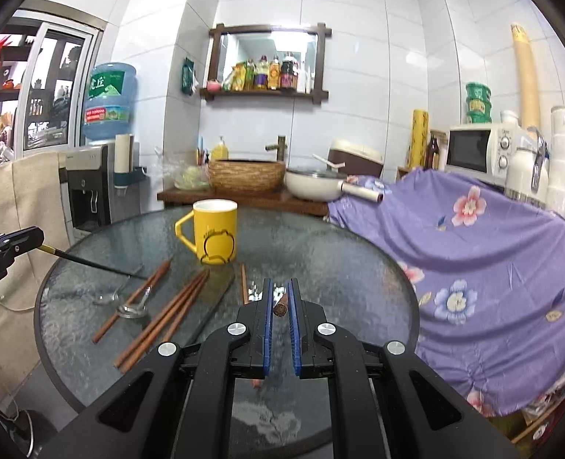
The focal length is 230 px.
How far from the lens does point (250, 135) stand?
1296 millimetres

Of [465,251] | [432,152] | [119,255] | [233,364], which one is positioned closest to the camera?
[233,364]

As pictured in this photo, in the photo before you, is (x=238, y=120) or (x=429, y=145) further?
(x=238, y=120)

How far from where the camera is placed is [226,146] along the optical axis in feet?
4.352

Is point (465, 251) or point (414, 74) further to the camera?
point (414, 74)

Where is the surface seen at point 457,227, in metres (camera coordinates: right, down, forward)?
(0.608, -0.003, 0.617)

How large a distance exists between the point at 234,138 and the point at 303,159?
0.447m

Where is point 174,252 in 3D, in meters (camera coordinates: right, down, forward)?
(-0.229, 0.049, 0.443)

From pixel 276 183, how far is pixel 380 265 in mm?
714

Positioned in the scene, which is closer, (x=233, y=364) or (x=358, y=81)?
(x=233, y=364)

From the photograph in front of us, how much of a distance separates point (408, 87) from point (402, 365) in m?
1.626

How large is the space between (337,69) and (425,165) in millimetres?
785

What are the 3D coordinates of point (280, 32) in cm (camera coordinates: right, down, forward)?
(-0.4, -126.0, 104.5)

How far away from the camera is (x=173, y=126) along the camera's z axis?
1.002m

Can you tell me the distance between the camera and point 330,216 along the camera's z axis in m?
0.927

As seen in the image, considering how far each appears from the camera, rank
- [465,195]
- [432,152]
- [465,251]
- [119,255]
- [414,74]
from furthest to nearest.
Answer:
[414,74] → [432,152] → [465,195] → [465,251] → [119,255]

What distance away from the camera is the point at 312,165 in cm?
133.3

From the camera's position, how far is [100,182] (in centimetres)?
73.3

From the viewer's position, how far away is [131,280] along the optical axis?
325 mm

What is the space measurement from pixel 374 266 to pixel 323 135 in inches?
40.71

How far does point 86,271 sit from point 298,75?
1312mm

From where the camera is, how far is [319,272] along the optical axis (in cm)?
42.3

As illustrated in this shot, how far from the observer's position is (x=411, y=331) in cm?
26.5
